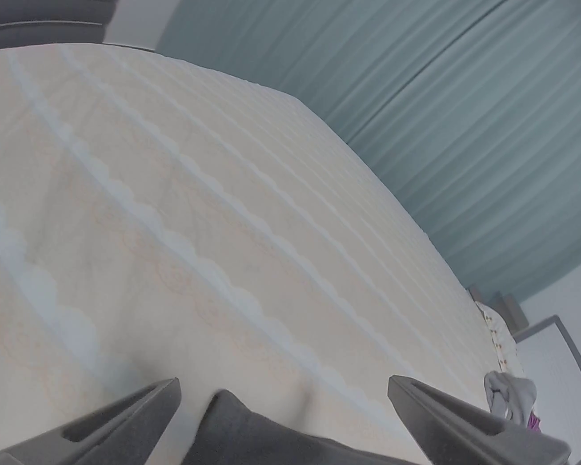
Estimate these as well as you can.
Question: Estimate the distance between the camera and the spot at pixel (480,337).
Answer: The depth is 668 mm.

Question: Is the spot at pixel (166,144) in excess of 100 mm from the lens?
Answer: yep

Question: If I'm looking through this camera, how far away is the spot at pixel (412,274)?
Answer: Estimated at 432 mm.

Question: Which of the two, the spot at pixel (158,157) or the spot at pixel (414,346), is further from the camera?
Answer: The spot at pixel (414,346) is the farther one.

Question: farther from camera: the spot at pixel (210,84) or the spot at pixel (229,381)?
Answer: That's the spot at pixel (210,84).

